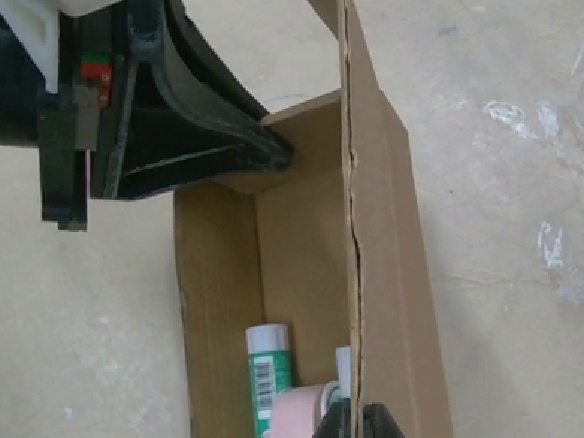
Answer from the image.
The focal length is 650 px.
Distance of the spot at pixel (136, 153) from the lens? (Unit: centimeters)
26.4 centimeters.
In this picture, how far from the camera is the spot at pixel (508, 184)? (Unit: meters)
0.331 meters.
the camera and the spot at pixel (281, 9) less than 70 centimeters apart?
Yes.
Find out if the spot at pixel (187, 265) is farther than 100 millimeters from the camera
Yes.
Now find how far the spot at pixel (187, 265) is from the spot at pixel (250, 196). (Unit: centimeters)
5.5 centimeters.
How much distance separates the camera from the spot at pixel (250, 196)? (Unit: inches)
13.1 inches.
